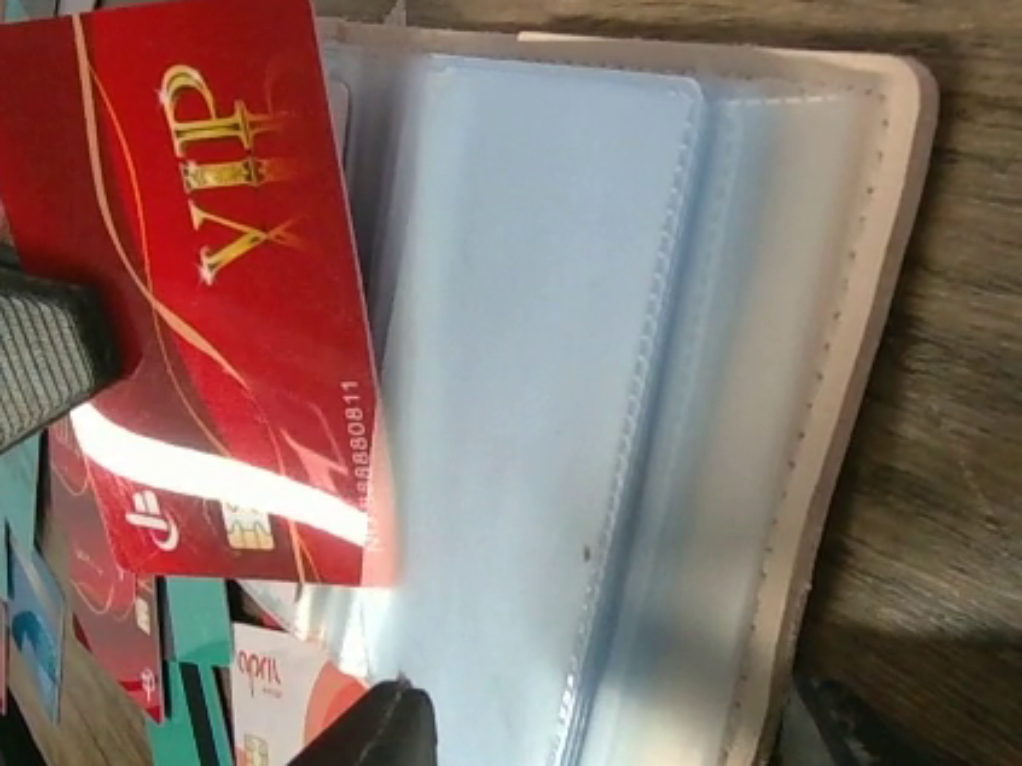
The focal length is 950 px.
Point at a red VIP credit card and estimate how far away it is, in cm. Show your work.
Location: (189, 281)
Edges: (132, 6), (239, 579)
Size in the image = sqrt((239 - 132)**2 + (579 - 6)**2) = 583 px
Real size ~ 8.5 cm
Depth = focal length * real size / size in the image = 950 * 8.5 / 583 = 13.9 cm
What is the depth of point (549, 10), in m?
0.12
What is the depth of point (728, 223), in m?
0.09
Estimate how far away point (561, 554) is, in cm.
10.8
